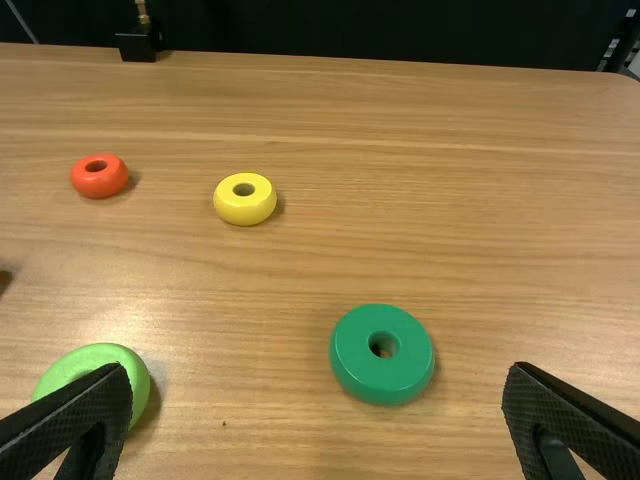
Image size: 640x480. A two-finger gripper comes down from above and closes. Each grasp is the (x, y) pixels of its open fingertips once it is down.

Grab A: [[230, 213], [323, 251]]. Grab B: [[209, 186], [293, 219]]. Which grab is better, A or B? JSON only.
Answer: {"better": "B", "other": "finger_hits_object"}

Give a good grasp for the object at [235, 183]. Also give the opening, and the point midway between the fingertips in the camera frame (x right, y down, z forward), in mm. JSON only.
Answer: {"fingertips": [[202, 209], [289, 201]], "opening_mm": 69, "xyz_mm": [-53, -29, 310]}

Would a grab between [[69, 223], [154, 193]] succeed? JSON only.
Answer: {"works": false, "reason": "misses"}

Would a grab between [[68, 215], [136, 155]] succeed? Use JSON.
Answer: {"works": true}

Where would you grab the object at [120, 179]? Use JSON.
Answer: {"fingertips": [[60, 194], [141, 170]]}

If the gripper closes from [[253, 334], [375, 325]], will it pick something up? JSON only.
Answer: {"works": false, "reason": "finger_hits_object"}

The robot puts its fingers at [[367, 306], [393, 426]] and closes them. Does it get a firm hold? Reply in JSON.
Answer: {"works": true}

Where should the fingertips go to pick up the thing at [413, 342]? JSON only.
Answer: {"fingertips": [[314, 336], [448, 386]]}

